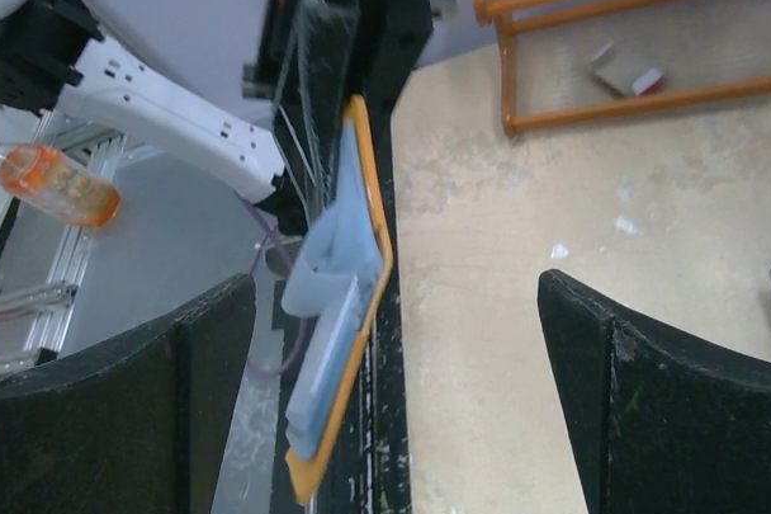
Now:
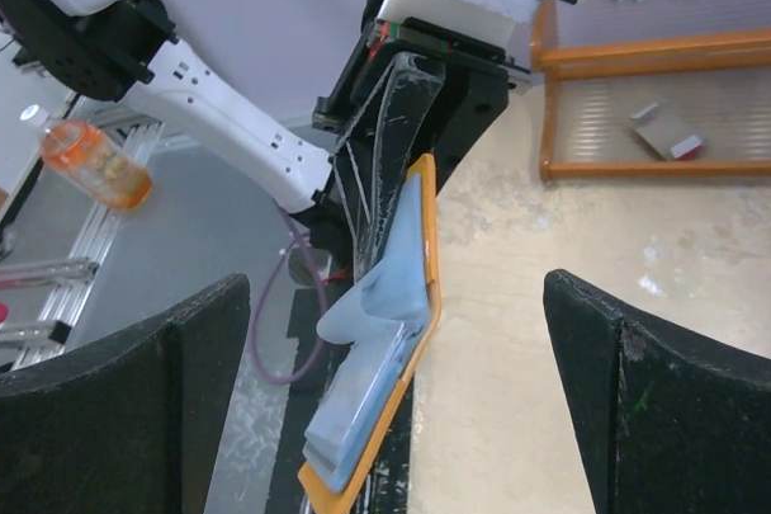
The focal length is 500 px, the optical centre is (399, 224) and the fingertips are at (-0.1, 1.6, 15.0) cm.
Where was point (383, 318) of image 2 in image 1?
[338, 275]
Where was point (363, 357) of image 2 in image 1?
[324, 320]
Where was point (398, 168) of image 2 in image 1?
[332, 120]
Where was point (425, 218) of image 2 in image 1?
[364, 164]
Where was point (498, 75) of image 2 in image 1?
[419, 4]
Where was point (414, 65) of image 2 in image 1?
out of view
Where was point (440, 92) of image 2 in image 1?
[358, 28]
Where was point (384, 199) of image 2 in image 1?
[324, 155]
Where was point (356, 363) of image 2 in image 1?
[320, 329]
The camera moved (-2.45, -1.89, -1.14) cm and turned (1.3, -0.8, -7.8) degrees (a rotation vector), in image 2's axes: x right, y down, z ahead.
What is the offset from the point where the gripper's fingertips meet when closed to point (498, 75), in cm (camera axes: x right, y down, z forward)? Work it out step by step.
Match in image 1: (419, 4)
Lens distortion: small
Without the rotation = (419, 4) rotated by (-1.3, 0.8, 7.8) degrees = (454, 22)
Disparity in y = 22 - 75 = -53 px
Pixels from centre = 22 - 224 = -202 px
Depth = (focal length * move down - pixels from centre * move ahead) / disparity = (500 * (-1.89) - (-202) * (-1.14)) / (-53) = (-945 - 230.28) / (-53) = -1175.28 / (-53) = 22.2 cm
Right of the camera = (x - centre x) * depth / focal length = (498 - 399) * 22.2 / 500 = 4.4 cm
Down from the camera = (y - centre y) * depth / focal length = (75 - 224) * 22.2 / 500 = -6.6 cm
Offset = (right, down, depth) - fingertips = (4.4, -6.6, 22.2) - (-0.1, 1.6, 15.0) = (4.5, -8.2, 7.2) cm
Between the fingers? no
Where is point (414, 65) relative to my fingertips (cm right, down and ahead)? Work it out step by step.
Match in image 1: out of view, so can't triangulate
Estimated depth ~ 20.5 cm
Right of the camera = (x - centre x) * depth / focal length = (414 - 399) * 20.5 / 500 = 0.6 cm
Down from the camera = (y - centre y) * depth / focal length = (65 - 224) * 20.5 / 500 = -6.5 cm
Offset = (right, down, depth) - fingertips = (0.6, -6.5, 20.5) - (-0.1, 1.6, 15.0) = (0.7, -8.1, 5.5) cm
Between the fingers? no
